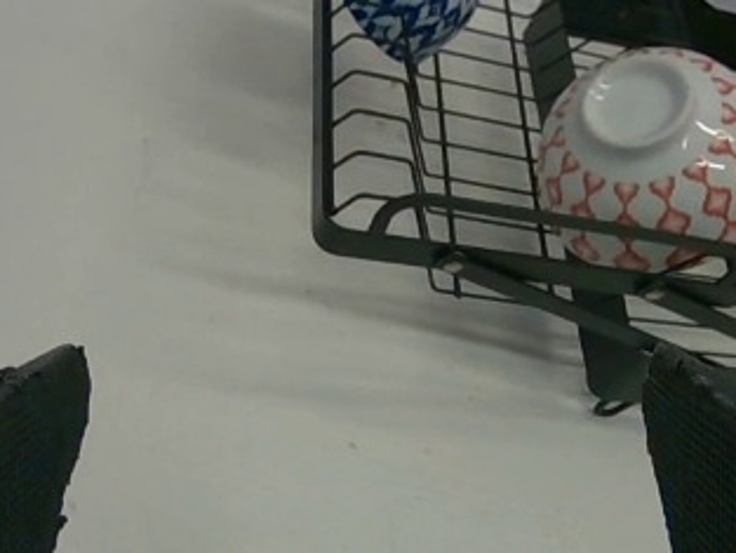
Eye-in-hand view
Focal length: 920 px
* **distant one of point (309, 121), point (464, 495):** point (309, 121)
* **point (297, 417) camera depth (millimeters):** 447
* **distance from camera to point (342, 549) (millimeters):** 420
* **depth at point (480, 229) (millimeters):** 454
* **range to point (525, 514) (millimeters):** 455
